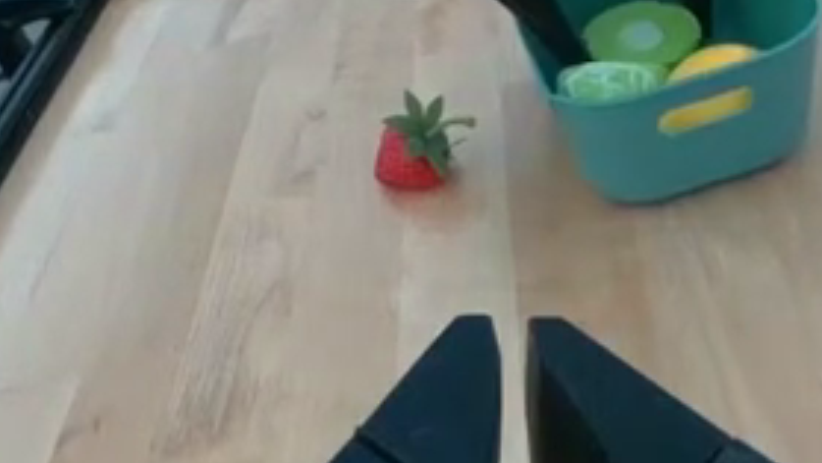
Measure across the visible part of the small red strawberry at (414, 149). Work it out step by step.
Physical size ≈ 4.2 cm
Opposite edges: (396, 186), (439, 99)
Size in the image = √((439 - 396)² + (186 - 99)²) = 97 px
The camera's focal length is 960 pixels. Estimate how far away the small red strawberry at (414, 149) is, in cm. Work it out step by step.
Distance = focal length × physical size / size in the image = 960 × 4.2 / 97 = 41.6 cm
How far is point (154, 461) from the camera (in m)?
0.35
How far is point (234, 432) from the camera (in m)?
0.35
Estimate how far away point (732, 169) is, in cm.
35.4
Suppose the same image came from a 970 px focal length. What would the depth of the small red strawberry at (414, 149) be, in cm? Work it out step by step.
Distance = focal length × physical size / size in the image = 970 × 4.2 / 97 = 42.0 cm
